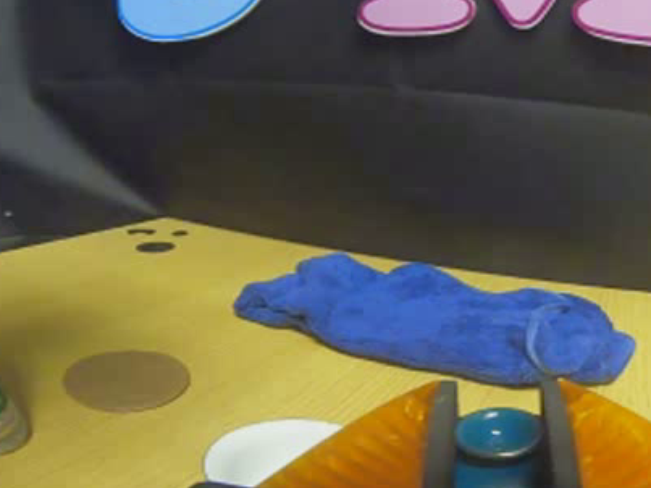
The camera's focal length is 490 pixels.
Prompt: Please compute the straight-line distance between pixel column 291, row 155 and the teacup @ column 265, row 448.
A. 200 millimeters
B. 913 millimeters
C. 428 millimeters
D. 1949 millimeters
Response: C

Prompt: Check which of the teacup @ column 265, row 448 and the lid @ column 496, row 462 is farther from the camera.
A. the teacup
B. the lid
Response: A

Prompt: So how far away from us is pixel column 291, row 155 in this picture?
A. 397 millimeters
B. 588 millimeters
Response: B

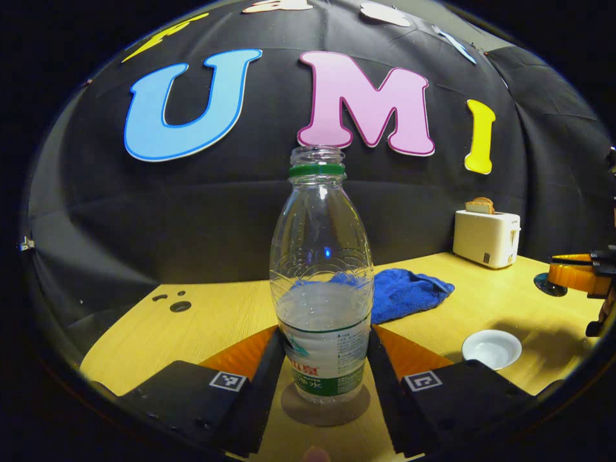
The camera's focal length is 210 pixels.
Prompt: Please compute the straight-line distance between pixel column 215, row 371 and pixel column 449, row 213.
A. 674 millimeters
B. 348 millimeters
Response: A

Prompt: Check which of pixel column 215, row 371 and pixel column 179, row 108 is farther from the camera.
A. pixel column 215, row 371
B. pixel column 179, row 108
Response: B

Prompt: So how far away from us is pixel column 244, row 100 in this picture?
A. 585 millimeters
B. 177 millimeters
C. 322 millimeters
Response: C

